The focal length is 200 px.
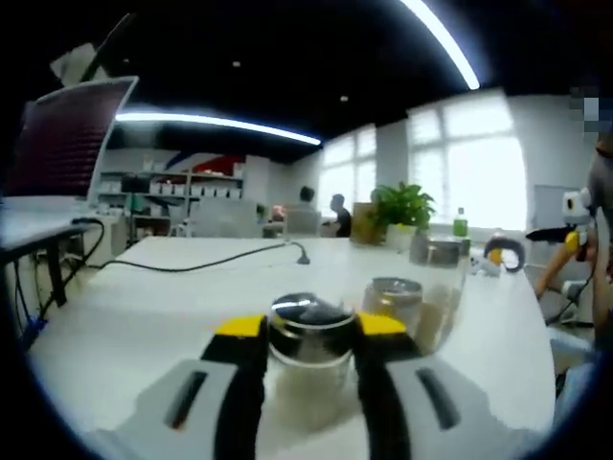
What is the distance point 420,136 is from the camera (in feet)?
7.919

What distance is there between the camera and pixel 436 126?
7.091 feet

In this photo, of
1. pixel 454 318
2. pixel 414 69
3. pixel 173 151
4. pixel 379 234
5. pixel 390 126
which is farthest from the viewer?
pixel 173 151

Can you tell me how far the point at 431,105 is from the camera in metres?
2.159

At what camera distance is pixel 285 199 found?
5837 millimetres

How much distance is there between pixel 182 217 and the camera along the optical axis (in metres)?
3.332

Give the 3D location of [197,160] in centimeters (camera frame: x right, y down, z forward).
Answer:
(-300.4, -175.5, 441.5)

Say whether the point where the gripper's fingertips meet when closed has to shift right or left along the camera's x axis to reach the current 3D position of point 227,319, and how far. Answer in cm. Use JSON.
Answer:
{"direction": "left", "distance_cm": 10.6}

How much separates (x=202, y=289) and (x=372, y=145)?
3.582 meters

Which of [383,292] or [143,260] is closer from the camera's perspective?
[383,292]

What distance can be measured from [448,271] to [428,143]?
2910mm

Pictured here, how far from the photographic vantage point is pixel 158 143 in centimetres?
362.0

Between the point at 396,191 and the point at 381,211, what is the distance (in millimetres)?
138

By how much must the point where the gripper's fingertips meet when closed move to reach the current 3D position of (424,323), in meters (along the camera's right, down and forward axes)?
(0.112, 0.043, 0.031)

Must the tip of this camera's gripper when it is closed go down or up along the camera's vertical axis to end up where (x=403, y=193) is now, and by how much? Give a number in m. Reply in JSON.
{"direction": "up", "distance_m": 0.237}

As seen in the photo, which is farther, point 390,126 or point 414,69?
point 390,126

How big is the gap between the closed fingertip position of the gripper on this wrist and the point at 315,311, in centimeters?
3.8

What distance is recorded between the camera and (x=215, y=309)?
241 millimetres

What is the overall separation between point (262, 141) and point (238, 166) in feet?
3.101

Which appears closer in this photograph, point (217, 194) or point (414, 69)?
point (414, 69)

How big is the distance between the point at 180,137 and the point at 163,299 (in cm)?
550.4

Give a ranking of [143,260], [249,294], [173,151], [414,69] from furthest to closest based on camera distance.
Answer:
[173,151], [414,69], [143,260], [249,294]

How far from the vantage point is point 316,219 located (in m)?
2.387

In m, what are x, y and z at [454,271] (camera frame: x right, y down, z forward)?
(0.136, 0.042, 0.153)

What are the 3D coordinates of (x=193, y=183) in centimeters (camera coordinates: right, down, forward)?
(-296.7, -110.1, 429.8)

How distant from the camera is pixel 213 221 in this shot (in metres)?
1.344

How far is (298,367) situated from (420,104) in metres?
3.361
